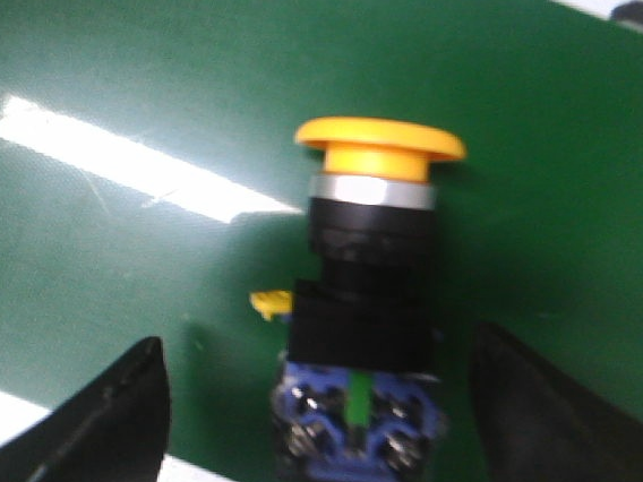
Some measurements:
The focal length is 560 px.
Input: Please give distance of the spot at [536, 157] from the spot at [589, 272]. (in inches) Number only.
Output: 1.3
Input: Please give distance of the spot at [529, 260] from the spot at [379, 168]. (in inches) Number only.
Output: 2.2
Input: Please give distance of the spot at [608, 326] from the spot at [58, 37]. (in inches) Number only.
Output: 6.5
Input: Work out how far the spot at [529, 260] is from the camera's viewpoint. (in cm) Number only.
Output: 15.1
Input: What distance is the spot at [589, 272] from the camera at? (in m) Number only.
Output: 0.151
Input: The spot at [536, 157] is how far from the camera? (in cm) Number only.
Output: 15.1
